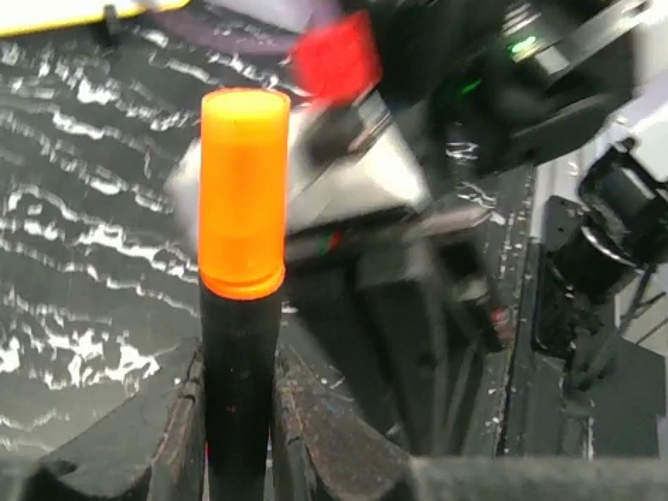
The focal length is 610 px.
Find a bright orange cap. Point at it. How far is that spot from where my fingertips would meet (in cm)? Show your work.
Where the fingertips would meet: at (238, 352), depth ≈ 14.9 cm
Bright orange cap: at (244, 113), depth ≈ 9.2 cm
Ahead = object depth − fingertip depth = 9.2 − 14.9 = -5.7 cm
Right of the fingertips ≈ 0.2 cm
Down from the fingertips ≈ -4.3 cm
Distance = √(ahead² + right² + down²) = √((-5.7)² + 0.2² + (-4.3)²) = 7.1 cm
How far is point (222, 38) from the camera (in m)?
0.71
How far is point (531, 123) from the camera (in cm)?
26.0
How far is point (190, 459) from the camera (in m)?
0.09
